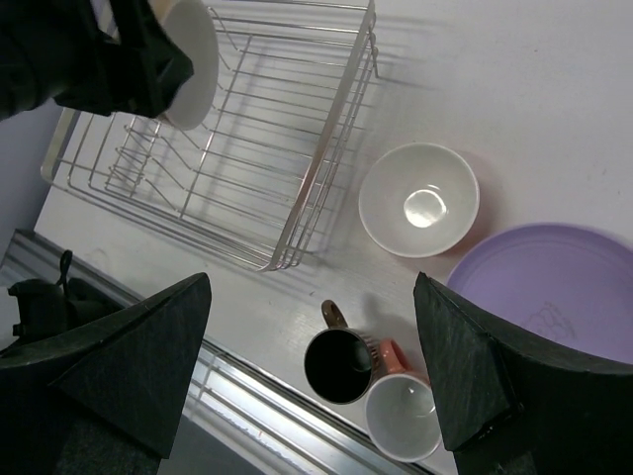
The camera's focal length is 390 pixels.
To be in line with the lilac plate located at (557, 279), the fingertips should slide 22.7 centimetres to the right.
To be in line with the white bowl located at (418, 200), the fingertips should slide 10.9 centimetres to the right.
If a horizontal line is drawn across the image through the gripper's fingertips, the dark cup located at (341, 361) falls below it.
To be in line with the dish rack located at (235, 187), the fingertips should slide 12.0 centimetres to the left.
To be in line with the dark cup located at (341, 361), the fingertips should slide 2.3 centimetres to the right.
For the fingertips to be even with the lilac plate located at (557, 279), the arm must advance 12.5 centimetres.
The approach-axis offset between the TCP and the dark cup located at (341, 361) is 7.8 centimetres.
